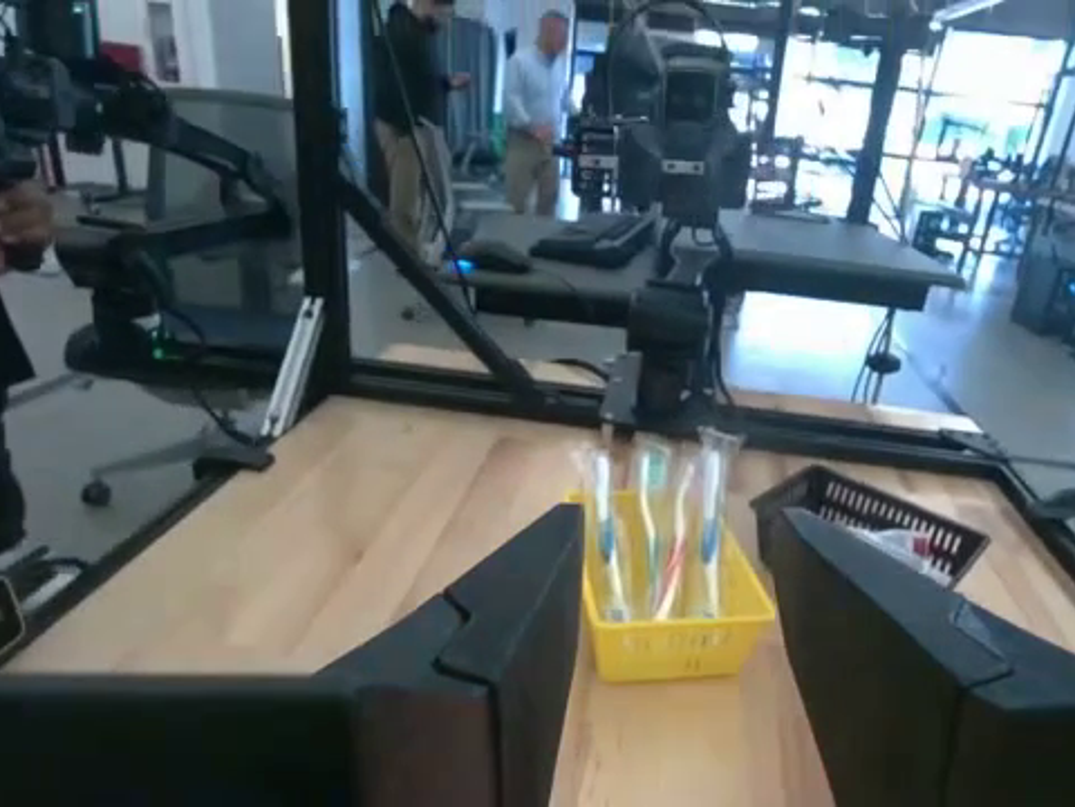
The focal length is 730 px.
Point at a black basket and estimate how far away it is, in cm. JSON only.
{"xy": [847, 503], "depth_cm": 62.2}
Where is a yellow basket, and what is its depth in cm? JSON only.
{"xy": [679, 648], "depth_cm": 43.9}
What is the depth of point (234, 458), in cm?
63.6
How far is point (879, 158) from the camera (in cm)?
143.0
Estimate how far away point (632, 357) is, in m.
0.870
